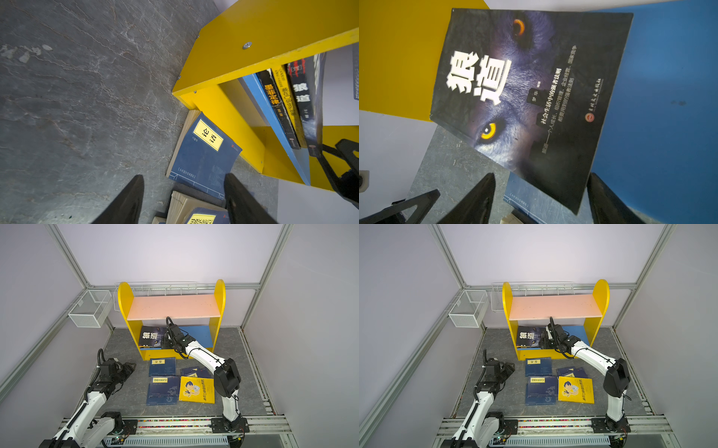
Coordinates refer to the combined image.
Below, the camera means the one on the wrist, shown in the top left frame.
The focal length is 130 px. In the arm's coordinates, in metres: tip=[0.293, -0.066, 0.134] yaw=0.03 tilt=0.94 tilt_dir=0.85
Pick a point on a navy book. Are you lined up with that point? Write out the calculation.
Navy book: at (204, 155)
Going straight down, the gripper lands at: (124, 158)
Gap right in the image ≈ 0.160 m
Gap up in the image ≈ -0.013 m (measured parallel to the ground, though from here the point appears above the landing spot)
Image right, in the arm's axes = (cos(yaw), sin(yaw)) = (cos(0.03), sin(0.03)) = (1.000, 0.030)
Image up, in the arm's axes = (-sin(yaw), cos(yaw)) = (-0.030, 1.000)
Move = gap right × image right + gap up × image up = 0.160 × (1.000, 0.030) + (-0.013) × (-0.030, 1.000) = (0.160, -0.008) m
Goal = tip + move = (0.293, -0.066) + (0.160, -0.008) = (0.453, -0.074) m
Length of the move = √(0.160² + (-0.008)²) = 0.160 m
Lined up (within 0.02 m)? 0.160 ≥ 0.02, so no
